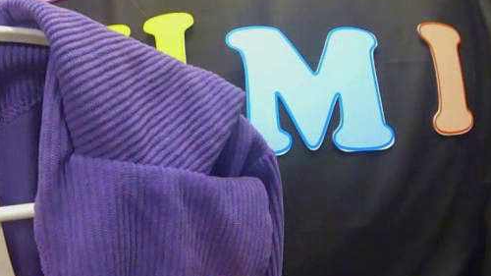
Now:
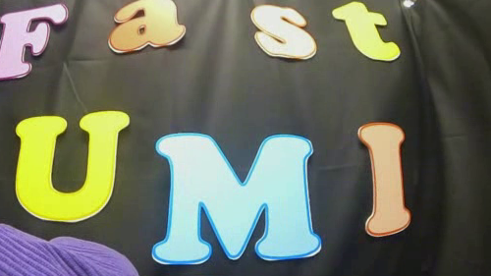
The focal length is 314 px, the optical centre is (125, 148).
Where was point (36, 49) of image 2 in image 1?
out of view
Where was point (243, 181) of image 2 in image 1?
[314, 70]
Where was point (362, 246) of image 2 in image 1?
[433, 141]
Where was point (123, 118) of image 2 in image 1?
[186, 18]
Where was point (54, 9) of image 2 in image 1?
out of view
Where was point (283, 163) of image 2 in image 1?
[351, 54]
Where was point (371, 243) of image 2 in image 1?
[440, 140]
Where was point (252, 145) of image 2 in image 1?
[319, 37]
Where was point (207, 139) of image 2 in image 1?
[275, 32]
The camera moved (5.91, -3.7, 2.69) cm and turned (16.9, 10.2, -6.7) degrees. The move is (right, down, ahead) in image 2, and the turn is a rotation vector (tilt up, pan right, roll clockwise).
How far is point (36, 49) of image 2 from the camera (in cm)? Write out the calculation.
In image 1: out of view, so can't triangulate
Depth by eye: about 95.9 cm
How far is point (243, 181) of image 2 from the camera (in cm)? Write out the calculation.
In image 1: (314, 70)
Lens distortion: too large to triangulate
Depth by eye: about 64.1 cm
